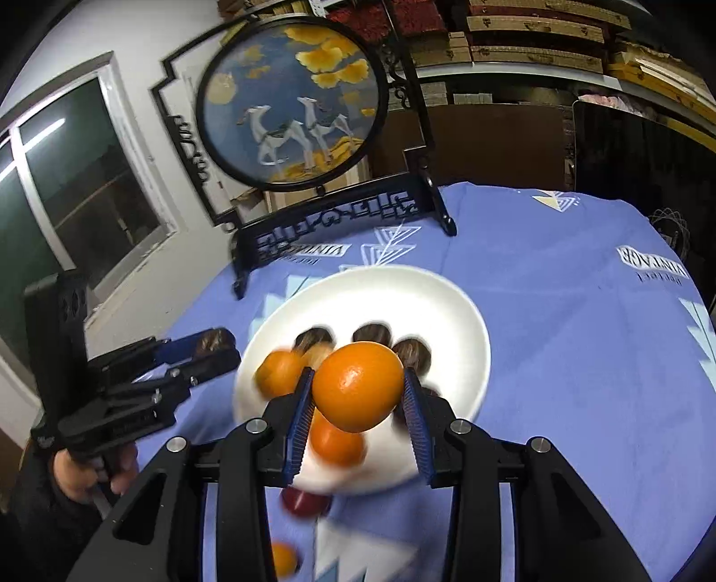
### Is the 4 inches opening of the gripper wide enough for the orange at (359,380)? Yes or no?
Yes

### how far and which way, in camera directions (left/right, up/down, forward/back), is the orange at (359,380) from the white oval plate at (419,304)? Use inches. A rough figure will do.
3 inches to the left, then 1 inch down, then 8 inches back

